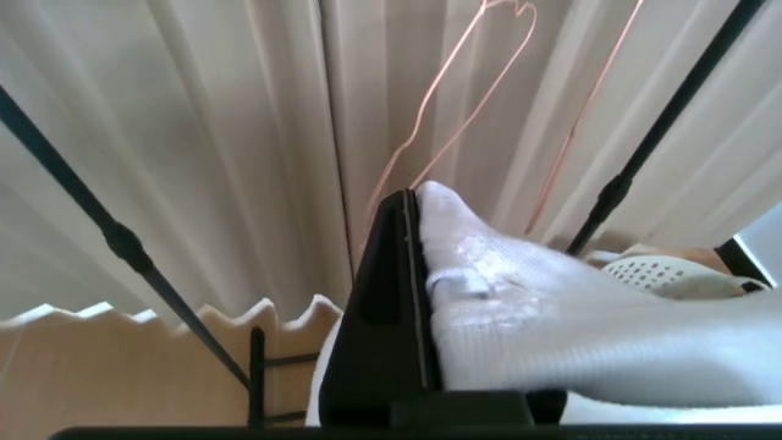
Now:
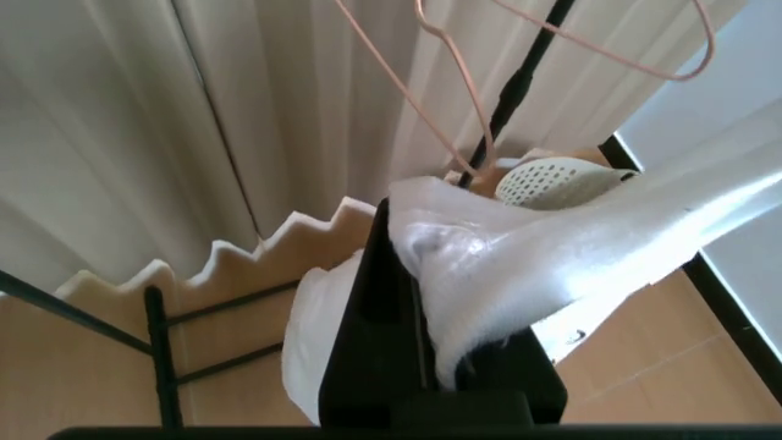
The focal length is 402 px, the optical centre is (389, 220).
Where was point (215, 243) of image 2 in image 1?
[316, 297]
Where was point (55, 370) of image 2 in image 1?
[172, 387]
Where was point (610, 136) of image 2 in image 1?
[729, 239]
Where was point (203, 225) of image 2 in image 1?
[310, 277]
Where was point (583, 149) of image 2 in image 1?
[694, 250]
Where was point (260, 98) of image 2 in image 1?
[379, 178]
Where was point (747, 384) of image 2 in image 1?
out of view
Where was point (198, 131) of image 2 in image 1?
[326, 200]
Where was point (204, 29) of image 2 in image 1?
[348, 125]
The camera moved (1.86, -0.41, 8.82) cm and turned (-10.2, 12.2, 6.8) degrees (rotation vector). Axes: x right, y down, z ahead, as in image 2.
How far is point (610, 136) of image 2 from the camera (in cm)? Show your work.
Same point in image 1: (729, 239)
Lens distortion: small
Corrected for the turn = (729, 239) rotated by (10.2, -12.2, -6.8) degrees = (603, 138)
Shift in x = 603 - 610 = -7 px, too small to triangulate
Depth by eye ≈ 159.8 cm
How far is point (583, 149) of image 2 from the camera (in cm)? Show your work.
Same point in image 1: (694, 250)
Lens distortion: small
Corrected for the turn = (694, 250) rotated by (10.2, -12.2, -6.8) degrees = (576, 151)
Shift in x = 576 - 583 = -7 px, too small to triangulate
Depth by eye ≈ 163.6 cm
